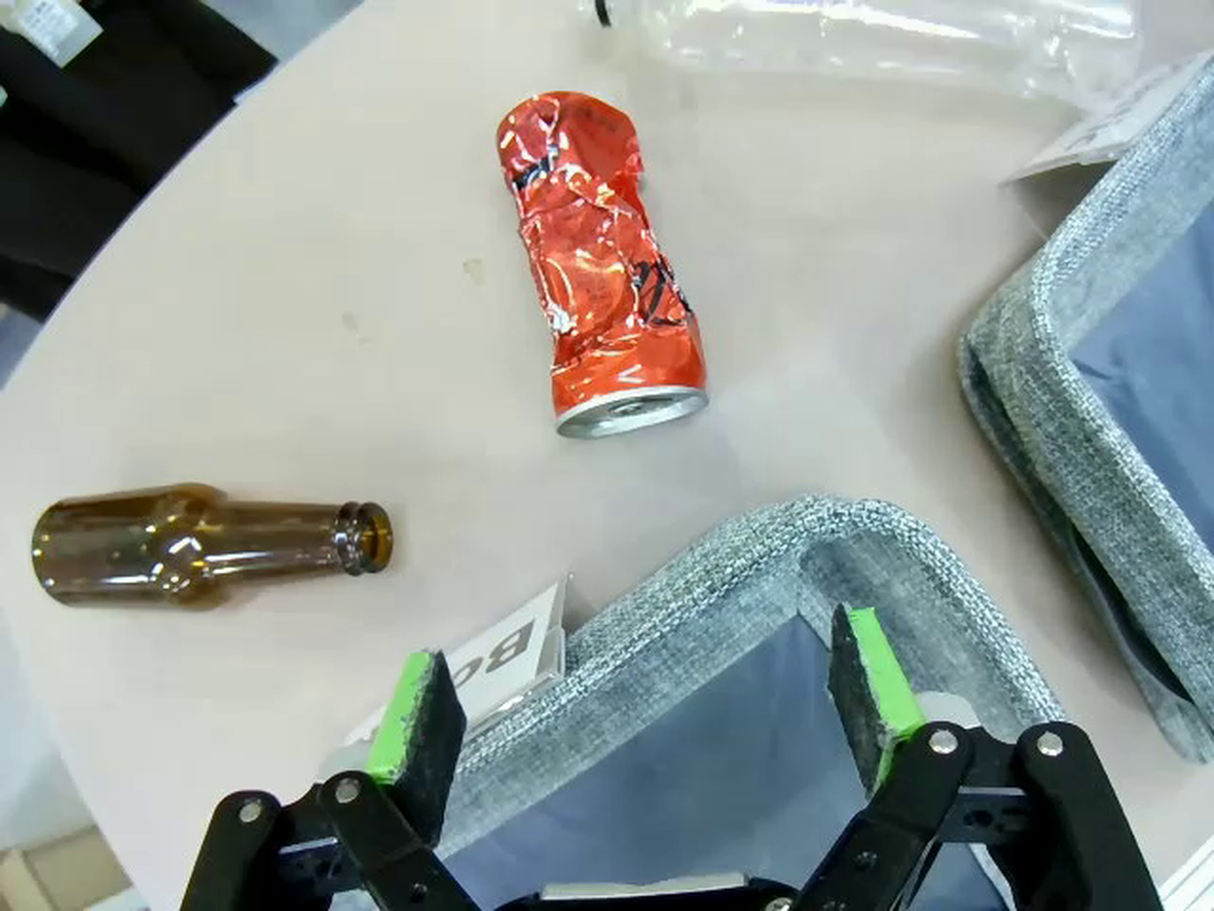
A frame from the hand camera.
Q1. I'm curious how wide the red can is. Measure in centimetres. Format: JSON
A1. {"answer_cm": 4.3}

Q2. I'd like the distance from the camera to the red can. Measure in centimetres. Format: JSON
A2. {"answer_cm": 22.0}

